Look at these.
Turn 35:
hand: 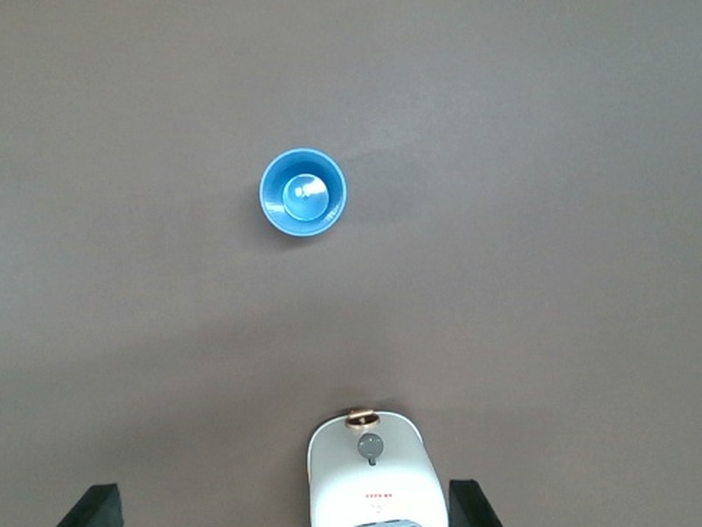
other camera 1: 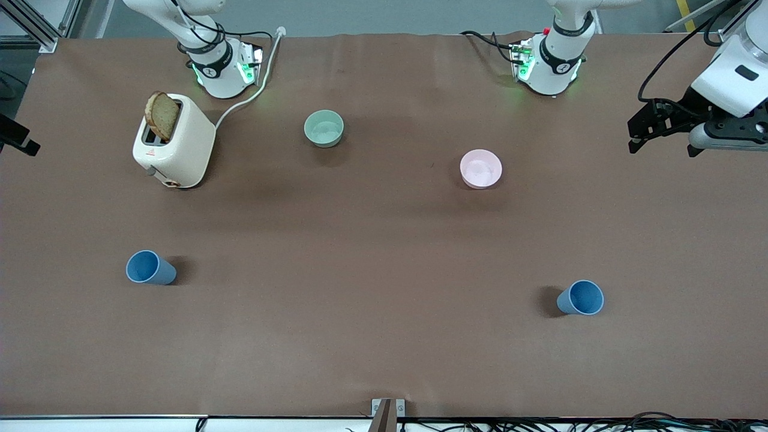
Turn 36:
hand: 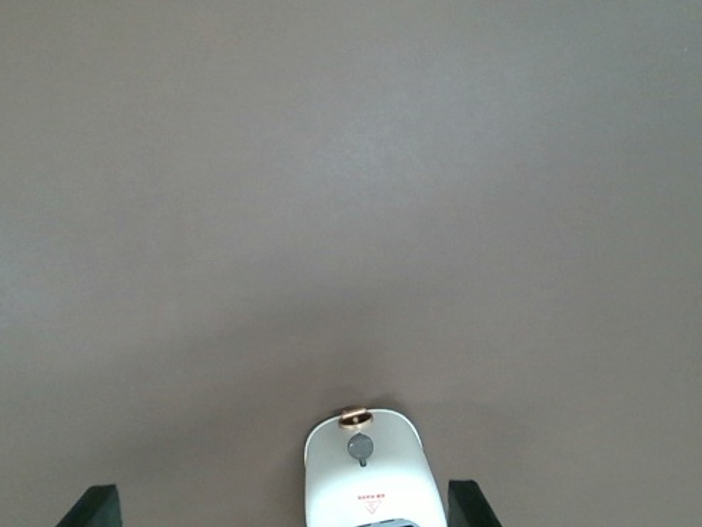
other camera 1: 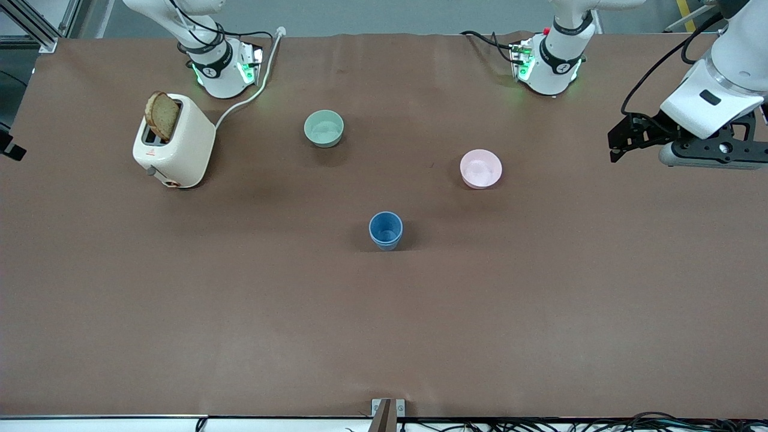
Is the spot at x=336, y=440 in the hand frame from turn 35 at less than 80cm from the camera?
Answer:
yes
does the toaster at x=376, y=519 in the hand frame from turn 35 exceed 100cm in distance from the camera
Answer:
no
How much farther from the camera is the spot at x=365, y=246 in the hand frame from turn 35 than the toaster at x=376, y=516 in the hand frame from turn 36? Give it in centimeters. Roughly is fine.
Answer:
15
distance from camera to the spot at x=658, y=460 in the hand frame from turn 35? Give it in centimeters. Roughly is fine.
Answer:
68
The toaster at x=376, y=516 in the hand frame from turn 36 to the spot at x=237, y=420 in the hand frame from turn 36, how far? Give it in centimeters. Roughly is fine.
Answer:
22
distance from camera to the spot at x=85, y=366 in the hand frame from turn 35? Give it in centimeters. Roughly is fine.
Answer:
64
